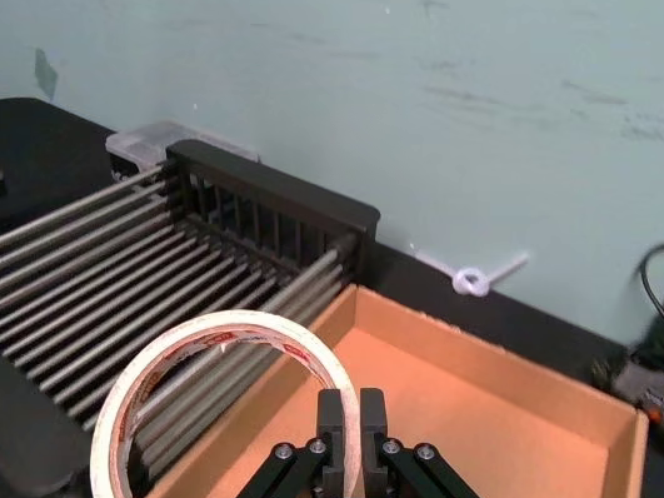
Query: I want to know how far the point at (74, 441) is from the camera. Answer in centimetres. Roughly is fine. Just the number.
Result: 20
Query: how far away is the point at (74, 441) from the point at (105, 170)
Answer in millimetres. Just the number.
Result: 453
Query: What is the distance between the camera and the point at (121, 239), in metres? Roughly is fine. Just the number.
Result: 0.42
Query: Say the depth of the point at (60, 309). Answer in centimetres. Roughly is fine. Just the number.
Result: 38
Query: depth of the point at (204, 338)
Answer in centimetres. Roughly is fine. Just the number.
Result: 19
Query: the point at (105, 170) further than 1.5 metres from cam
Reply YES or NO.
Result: NO
